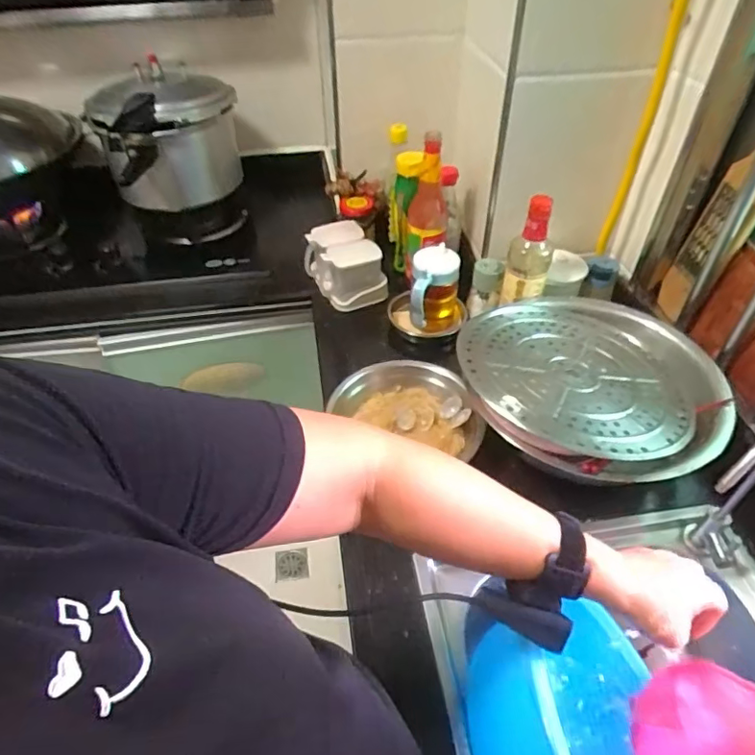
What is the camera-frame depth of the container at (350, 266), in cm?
102.5
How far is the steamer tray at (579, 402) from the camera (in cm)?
72.2
